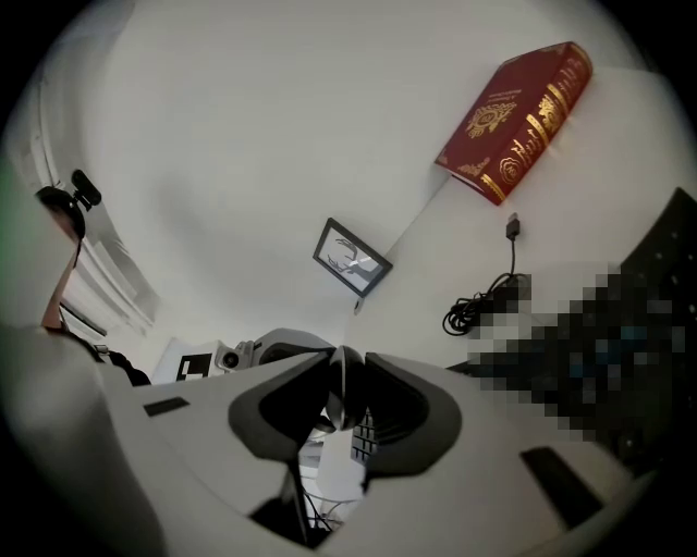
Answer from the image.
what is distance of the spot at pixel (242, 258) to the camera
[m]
0.566 meters
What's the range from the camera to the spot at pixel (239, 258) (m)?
0.569 meters
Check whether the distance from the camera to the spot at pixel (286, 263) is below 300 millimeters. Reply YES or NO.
NO
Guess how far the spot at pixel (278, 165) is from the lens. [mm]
326 millimeters
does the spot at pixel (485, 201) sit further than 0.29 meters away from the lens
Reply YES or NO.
NO
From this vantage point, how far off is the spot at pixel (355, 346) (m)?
0.409 meters
